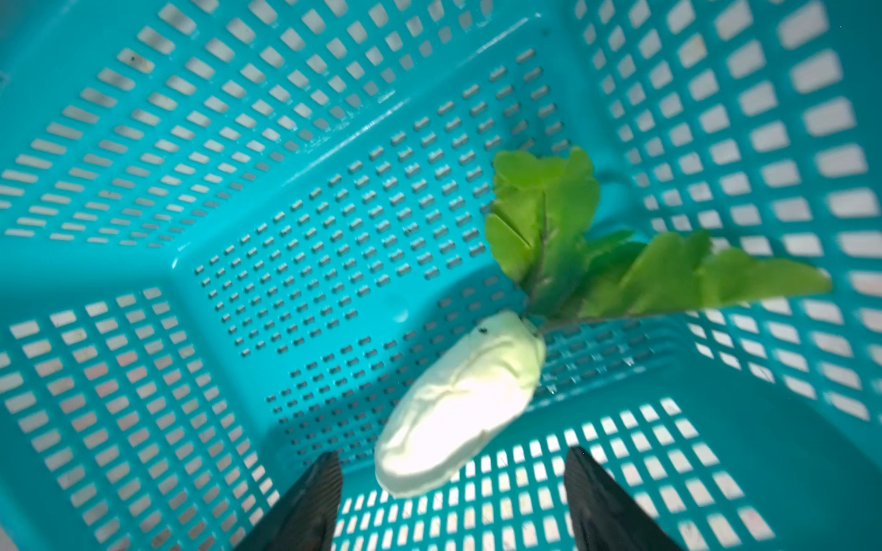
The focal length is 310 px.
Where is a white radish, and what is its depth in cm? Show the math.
Position in the image: (458, 405)
Opposite edges: (377, 479), (537, 334)
Size in the image = √((537 - 377)² + (479 - 334)²) = 216 px
True size ≈ 11.0 cm
Depth = focal length × true size / size in the image = 310 × 11.0 / 216 = 15.8 cm
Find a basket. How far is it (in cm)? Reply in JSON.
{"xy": [143, 143], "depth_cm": 13.6}
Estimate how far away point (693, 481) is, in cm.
13.2
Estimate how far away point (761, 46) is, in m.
0.082
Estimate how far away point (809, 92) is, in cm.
7.6
